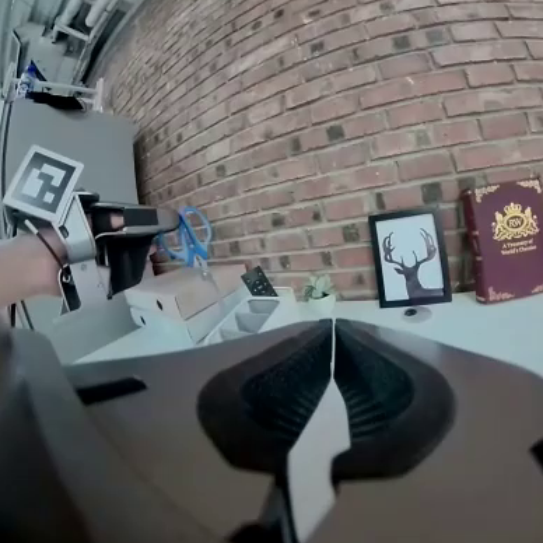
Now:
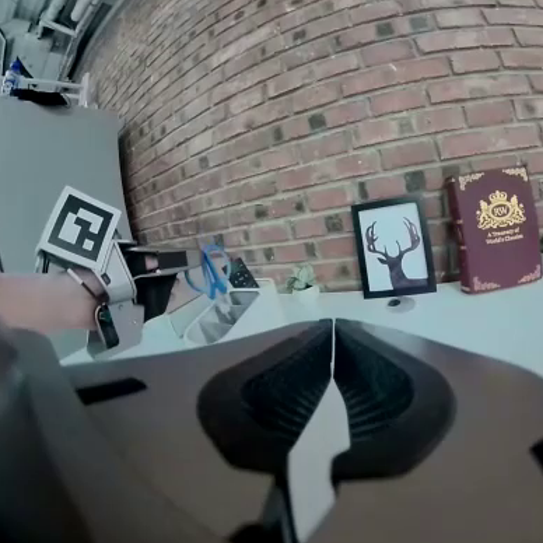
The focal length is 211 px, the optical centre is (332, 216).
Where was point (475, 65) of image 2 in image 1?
[489, 78]
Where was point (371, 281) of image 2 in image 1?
[387, 291]
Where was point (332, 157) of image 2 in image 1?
[350, 168]
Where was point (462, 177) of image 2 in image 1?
[478, 189]
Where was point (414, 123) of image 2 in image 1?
[431, 136]
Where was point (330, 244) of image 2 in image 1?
[347, 253]
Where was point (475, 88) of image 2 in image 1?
[489, 101]
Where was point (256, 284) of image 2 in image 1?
[275, 293]
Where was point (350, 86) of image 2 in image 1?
[368, 98]
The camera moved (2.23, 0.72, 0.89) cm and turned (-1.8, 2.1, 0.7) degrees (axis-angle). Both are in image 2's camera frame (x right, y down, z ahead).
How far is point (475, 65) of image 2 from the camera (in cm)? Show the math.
Match in image 1: (489, 78)
Lens distortion: too large to triangulate
Estimated depth ≈ 34.7 cm
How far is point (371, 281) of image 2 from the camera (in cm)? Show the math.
Match in image 1: (387, 291)
Lens distortion: small
With the camera's turn undone = (387, 291) rotated by (1.8, -2.1, -0.7) degrees = (379, 282)
Shift in x = 379 - 371 = 8 px, too small to triangulate
Estimated depth ≈ 43.6 cm
